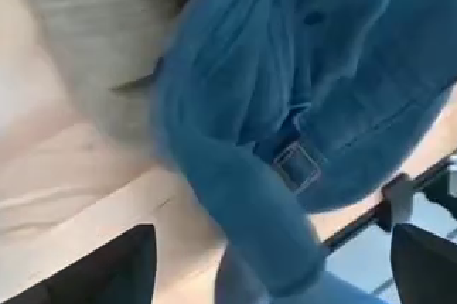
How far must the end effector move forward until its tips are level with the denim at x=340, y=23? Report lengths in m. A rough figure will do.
0.12
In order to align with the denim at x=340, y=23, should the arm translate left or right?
right
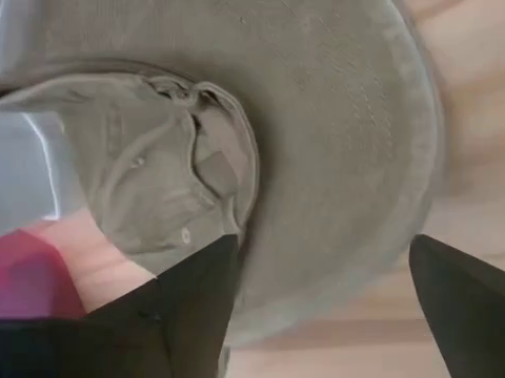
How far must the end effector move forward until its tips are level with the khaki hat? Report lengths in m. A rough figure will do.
0.04
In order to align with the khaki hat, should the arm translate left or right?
left
